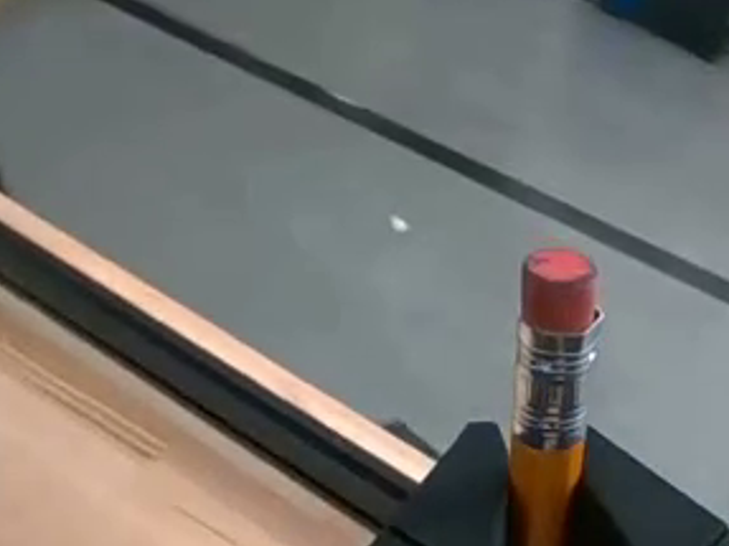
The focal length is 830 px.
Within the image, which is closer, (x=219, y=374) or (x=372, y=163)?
(x=219, y=374)

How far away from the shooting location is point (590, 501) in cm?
7.9

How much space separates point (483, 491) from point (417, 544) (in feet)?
0.044

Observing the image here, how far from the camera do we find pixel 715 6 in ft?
7.542

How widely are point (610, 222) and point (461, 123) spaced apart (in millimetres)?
499

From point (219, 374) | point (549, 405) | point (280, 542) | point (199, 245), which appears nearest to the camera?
point (549, 405)

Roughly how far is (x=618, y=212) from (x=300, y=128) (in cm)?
79.4

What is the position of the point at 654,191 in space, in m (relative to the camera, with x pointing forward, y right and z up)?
(1.928, 0.701, 0.196)

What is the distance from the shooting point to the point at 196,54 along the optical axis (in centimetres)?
231.4

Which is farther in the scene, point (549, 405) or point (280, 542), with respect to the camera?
point (280, 542)

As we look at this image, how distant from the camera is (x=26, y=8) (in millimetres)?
2463

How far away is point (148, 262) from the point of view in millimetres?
1682

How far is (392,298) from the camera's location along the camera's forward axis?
1627mm

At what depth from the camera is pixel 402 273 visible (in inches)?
66.32

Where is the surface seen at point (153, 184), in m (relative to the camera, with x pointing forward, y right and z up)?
(1.872, -0.453, 0.192)

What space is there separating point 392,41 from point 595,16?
720 mm

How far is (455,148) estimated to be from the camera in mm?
2030

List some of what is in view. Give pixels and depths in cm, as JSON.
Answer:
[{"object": "orange pencil", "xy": [527, 453], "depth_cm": 8.3}, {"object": "red eraser", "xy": [560, 285], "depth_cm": 7.6}]
